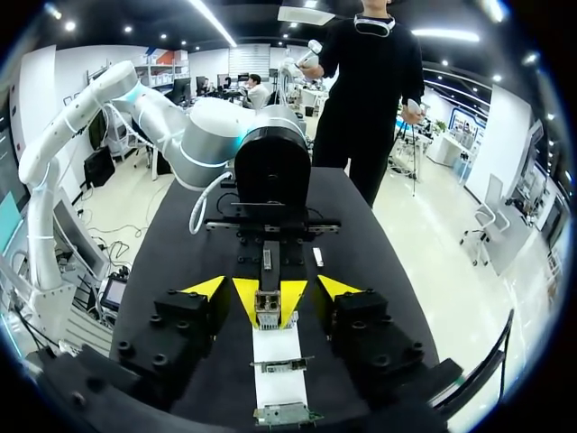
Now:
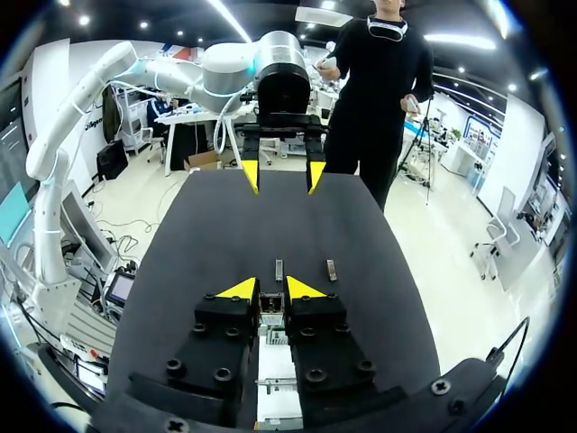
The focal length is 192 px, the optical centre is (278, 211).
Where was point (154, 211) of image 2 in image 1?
[143, 216]
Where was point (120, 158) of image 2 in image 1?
[107, 164]
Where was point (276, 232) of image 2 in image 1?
hidden
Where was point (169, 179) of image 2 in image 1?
[156, 184]
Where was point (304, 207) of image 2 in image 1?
hidden
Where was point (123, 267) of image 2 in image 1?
[116, 273]
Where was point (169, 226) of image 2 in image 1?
[160, 225]
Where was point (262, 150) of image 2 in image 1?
hidden
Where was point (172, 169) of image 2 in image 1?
[159, 173]
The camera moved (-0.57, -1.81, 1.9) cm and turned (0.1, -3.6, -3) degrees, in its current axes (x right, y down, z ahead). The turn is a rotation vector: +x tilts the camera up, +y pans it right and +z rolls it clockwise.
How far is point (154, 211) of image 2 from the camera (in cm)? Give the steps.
In image 1: (143, 216)
Lens distortion: too large to triangulate
Depth ≈ 165.9 cm
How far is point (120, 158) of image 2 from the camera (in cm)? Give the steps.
In image 1: (107, 164)
Lens distortion: too large to triangulate
Depth ≈ 227.8 cm
